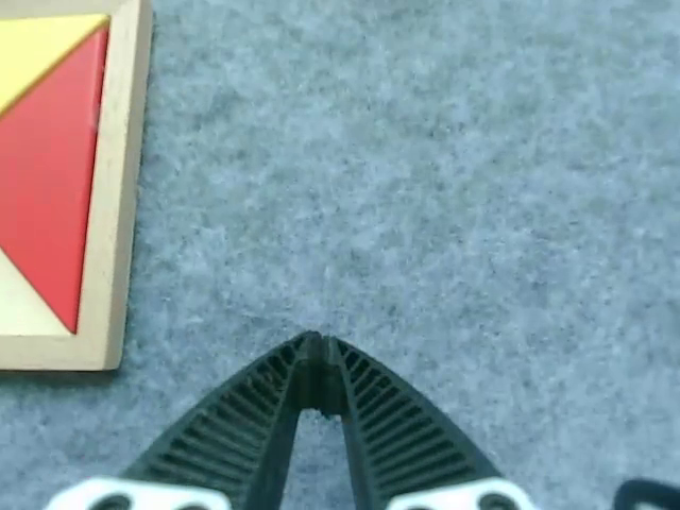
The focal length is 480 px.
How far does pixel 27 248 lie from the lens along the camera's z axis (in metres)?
0.141

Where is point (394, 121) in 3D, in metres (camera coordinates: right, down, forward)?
(0.013, -0.042, 0.151)

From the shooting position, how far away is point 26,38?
154mm

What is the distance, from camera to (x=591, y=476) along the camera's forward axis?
130 millimetres

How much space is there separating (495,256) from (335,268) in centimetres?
4.8

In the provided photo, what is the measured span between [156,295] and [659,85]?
0.544 feet

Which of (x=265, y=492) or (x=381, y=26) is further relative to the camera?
(x=381, y=26)

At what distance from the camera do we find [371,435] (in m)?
0.090

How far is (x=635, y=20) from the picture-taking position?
0.150 meters

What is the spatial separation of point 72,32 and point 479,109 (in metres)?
0.132

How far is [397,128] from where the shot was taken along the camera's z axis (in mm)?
150

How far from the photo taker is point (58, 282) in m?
0.139

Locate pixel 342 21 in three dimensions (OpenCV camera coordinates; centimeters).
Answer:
(-0.3, -7.7, 15.8)

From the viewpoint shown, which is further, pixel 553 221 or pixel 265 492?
pixel 553 221

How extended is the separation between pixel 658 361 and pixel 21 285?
0.183 m

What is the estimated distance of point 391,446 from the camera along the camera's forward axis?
0.286 feet

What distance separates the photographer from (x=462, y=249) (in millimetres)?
142

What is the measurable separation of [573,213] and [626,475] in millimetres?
73

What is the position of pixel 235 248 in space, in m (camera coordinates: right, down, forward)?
(-0.036, -0.002, 0.147)

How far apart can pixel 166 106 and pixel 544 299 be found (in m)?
0.133
